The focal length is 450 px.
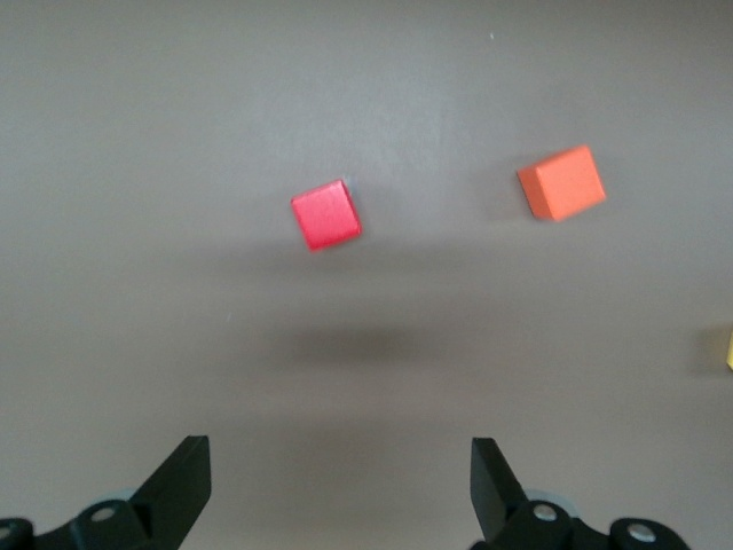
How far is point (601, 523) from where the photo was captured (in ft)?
1.67

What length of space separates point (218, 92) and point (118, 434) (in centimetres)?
37.0

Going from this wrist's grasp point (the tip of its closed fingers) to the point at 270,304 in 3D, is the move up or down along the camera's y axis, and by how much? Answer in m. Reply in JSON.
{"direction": "up", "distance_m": 0.038}

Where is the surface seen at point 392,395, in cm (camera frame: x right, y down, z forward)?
(2.4, 12.3, 47.2)

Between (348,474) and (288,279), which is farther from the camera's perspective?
(348,474)

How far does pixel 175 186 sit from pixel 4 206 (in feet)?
0.55

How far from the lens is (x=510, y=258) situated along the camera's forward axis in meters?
0.45

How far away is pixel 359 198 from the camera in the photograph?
43.1 centimetres

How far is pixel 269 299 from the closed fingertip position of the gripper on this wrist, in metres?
0.30

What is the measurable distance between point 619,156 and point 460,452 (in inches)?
13.60

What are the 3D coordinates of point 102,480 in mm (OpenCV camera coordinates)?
(-294, 221, 484)

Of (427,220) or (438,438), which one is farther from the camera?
(438,438)

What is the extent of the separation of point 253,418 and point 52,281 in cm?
24.5

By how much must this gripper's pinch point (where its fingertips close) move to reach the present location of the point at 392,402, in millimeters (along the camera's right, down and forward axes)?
(34, 69, 309)

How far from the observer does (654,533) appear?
9.4 centimetres

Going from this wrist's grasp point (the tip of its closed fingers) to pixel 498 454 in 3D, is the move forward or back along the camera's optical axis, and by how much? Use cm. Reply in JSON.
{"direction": "back", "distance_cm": 2.9}

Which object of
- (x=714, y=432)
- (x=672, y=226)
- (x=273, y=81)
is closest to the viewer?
(x=273, y=81)

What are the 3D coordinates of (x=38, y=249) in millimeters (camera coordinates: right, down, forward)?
(-326, -30, 432)

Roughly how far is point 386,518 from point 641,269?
1.267 feet

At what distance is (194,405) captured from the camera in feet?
1.54

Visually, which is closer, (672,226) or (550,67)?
(550,67)

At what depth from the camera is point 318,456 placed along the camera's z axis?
484mm

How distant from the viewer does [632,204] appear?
43.8 centimetres

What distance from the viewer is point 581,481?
0.50m

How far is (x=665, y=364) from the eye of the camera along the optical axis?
1.551 ft

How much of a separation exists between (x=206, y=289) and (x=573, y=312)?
0.38m

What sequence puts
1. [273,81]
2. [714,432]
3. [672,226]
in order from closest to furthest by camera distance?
[273,81] < [672,226] < [714,432]
